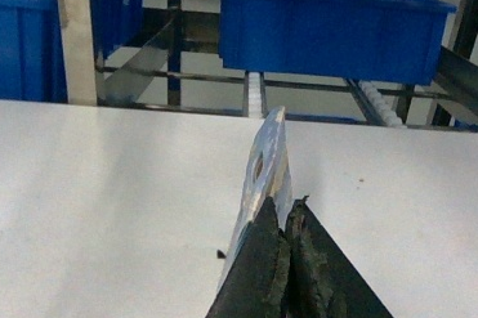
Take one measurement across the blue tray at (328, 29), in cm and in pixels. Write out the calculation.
Actual size ≈ 44.9 cm
Endpoints: (220, 21), (441, 39)
Size in pixels = √((441 - 220)² + (39 - 21)²) = 222 px
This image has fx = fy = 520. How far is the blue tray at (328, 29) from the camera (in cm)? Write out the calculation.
Depth = focal length · actual size / size in pixels = 520 · 44.9 / 222 = 105.2 cm
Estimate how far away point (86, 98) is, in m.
0.66
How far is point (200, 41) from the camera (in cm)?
137.1
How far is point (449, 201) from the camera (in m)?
0.54
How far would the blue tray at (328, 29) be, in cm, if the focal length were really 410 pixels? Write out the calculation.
Depth = focal length · actual size / size in pixels = 410 · 44.9 / 222 = 82.9 cm
